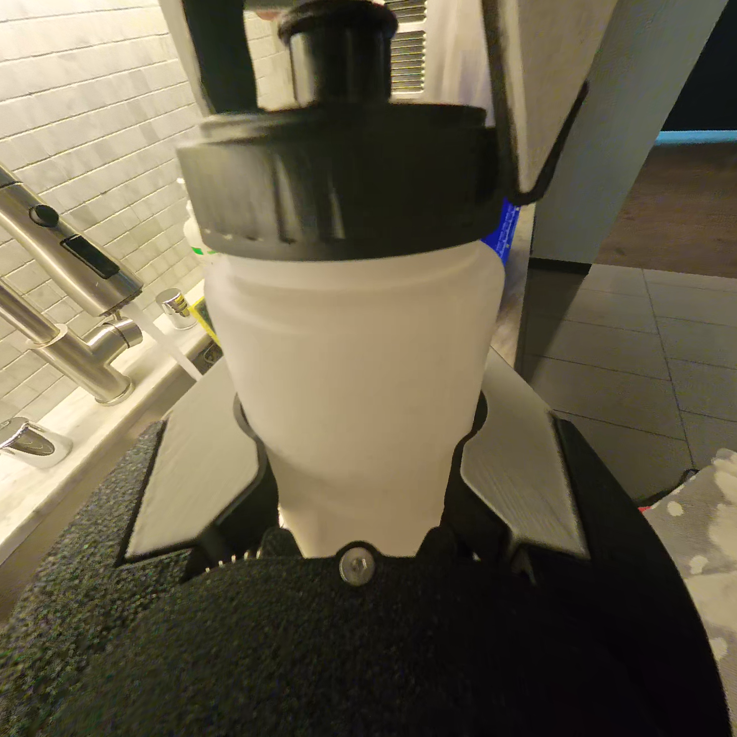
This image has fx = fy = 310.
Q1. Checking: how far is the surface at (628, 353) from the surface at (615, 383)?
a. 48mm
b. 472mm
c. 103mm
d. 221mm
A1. d.

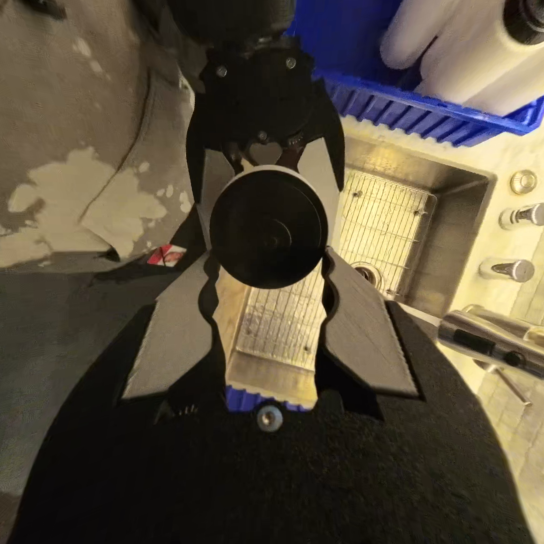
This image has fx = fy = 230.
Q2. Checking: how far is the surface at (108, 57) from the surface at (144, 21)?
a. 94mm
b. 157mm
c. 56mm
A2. c.

